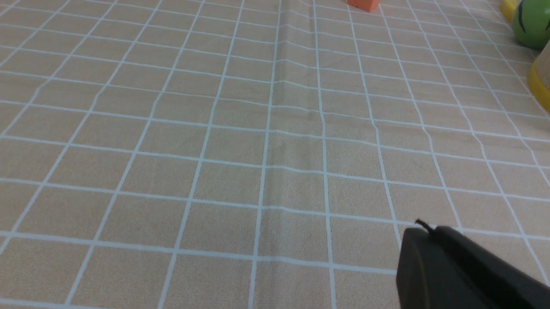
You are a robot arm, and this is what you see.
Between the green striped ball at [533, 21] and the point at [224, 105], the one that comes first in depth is the point at [224, 105].
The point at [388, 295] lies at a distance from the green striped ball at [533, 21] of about 45cm.
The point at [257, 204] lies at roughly 28cm from the camera.
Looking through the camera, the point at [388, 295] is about 24cm away.
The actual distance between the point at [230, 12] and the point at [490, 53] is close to 35cm.
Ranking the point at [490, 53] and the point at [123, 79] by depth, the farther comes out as the point at [490, 53].
